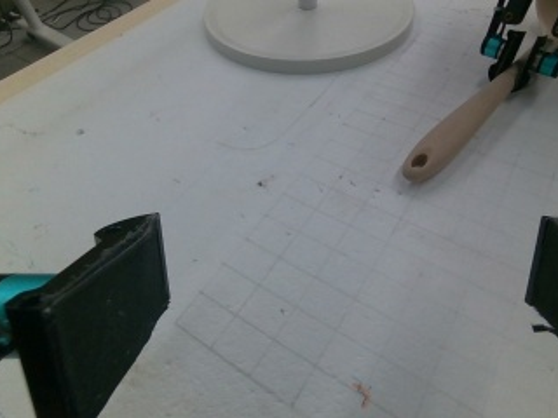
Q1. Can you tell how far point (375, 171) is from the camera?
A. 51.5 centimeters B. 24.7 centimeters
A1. B. 24.7 centimeters

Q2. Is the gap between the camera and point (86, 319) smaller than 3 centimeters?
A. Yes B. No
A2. B. No

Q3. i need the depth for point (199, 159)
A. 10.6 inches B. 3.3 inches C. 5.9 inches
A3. A. 10.6 inches

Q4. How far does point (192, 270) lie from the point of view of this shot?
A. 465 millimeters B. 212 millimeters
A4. B. 212 millimeters

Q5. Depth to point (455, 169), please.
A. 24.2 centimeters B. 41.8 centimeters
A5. A. 24.2 centimeters

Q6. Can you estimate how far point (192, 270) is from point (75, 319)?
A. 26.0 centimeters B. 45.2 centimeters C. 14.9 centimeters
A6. C. 14.9 centimeters

